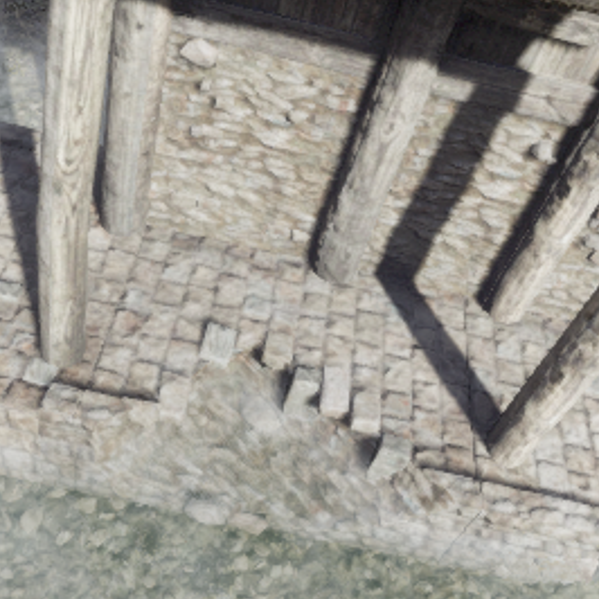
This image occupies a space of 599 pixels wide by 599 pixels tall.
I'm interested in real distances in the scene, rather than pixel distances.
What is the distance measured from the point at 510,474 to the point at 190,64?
5.28 m

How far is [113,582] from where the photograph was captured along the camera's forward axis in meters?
7.27

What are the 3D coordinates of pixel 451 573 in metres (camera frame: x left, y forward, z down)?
(-1.60, 7.97, 2.92)

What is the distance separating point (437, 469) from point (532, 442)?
0.95 meters

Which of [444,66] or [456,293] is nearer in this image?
[444,66]

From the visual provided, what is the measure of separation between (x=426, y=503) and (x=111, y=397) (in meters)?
3.28

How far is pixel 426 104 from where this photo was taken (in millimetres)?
7171

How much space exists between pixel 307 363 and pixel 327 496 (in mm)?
1452

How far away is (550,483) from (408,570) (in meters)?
1.75

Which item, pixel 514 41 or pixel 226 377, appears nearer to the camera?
pixel 514 41

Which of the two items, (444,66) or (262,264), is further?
(262,264)

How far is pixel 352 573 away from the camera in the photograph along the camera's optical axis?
25.5 ft

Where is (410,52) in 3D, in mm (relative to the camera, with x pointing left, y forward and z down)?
(-971, 6422, -2202)

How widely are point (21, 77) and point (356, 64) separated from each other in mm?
7060

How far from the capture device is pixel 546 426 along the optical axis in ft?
23.1

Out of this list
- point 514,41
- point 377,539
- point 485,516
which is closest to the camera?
point 514,41

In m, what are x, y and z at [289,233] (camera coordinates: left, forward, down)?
(0.15, 8.63, -0.81)

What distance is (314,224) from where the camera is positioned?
847 cm

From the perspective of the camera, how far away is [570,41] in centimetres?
649

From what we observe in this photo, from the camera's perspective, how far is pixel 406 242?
8.57 meters

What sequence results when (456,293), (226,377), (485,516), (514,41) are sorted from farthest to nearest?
1. (456,293)
2. (226,377)
3. (485,516)
4. (514,41)

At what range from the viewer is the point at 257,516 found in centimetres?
779

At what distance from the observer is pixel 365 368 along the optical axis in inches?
316
